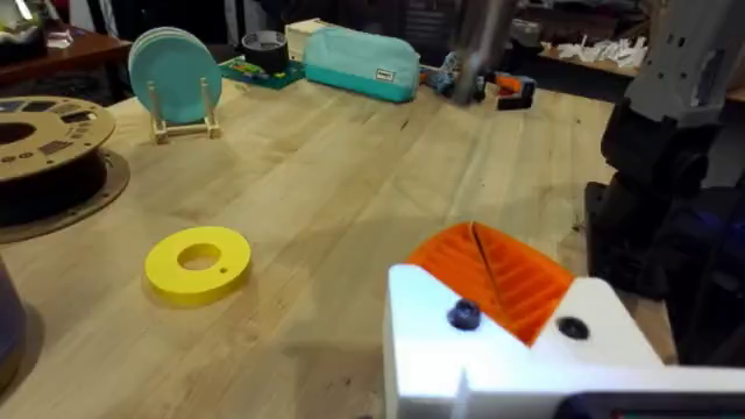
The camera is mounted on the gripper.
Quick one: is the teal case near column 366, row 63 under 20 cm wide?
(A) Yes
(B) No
(A)
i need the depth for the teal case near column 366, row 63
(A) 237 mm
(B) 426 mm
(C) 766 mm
(C)
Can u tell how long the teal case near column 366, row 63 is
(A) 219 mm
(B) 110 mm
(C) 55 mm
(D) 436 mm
(A)
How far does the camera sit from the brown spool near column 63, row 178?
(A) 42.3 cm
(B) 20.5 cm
(A)
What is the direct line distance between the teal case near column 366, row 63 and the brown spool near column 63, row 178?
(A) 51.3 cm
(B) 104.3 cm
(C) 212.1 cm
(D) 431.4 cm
(A)
